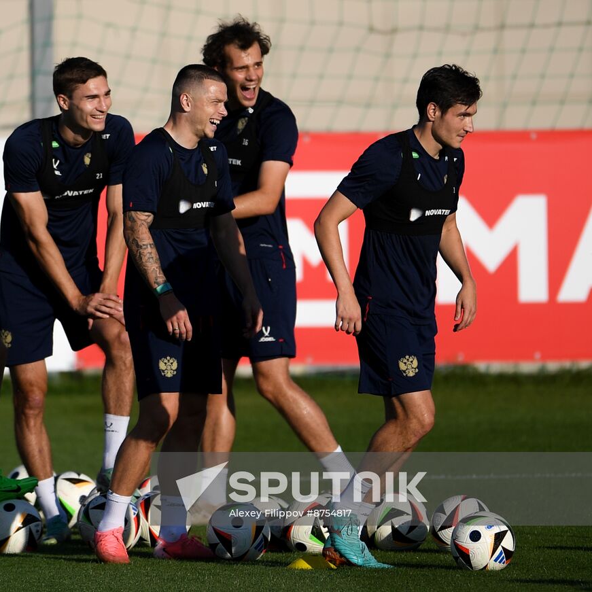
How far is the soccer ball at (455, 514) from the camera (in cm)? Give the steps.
Edges: (437, 545), (482, 501)
True size ~ 28.1 cm
Size in pixels = sqrt((482 - 437)**2 + (545 - 501)**2) = 63 px
Focal length ~ 2460 px
Depth = focal length * true size / size in pixels = 2460 * 28.1 / 63 = 1097.2 cm
